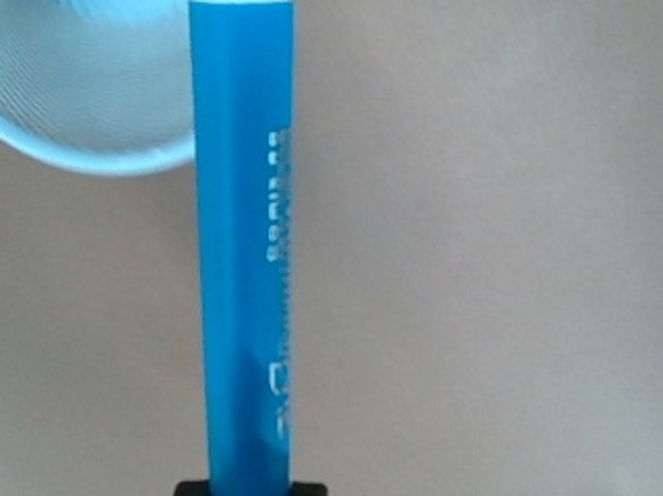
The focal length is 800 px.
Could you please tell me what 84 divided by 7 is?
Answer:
It is 12.
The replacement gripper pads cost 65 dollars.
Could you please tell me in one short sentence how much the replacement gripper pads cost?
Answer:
The replacement gripper pads cost 65 dollars.
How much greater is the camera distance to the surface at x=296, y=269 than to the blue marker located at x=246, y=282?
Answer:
25.4 cm.
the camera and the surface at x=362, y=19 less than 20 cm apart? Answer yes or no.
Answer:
no
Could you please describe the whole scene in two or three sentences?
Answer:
A long, bright blue object with pale lettering along its side extends up from the bottom edge, where two dark gripper tips sit on either side of it. A round, pale blue item with a fine ridged or mesh-like texture is partly visible in the upper left. The background is a plain, greyish-beige surface.
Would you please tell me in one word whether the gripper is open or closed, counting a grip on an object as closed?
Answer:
Closed
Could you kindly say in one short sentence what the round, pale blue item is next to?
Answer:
The round, pale blue item is next to the long blue object with lettering.
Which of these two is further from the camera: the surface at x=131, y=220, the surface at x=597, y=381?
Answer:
I think the surface at x=597, y=381.
